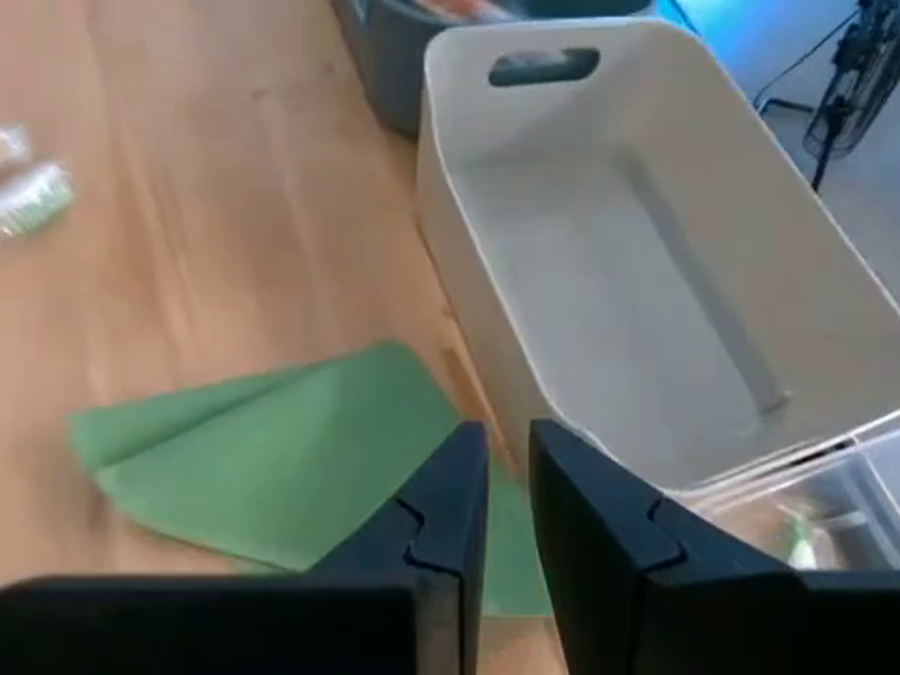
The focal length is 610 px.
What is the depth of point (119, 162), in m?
0.273
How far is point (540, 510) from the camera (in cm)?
9.2
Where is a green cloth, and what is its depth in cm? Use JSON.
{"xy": [252, 462], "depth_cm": 21.5}
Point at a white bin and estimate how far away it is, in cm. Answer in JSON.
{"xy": [681, 319], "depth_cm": 29.7}
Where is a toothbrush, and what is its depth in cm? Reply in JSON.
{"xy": [30, 199], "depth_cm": 24.3}
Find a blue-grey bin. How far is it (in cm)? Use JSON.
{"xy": [390, 29], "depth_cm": 25.3}
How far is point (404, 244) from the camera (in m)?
0.286
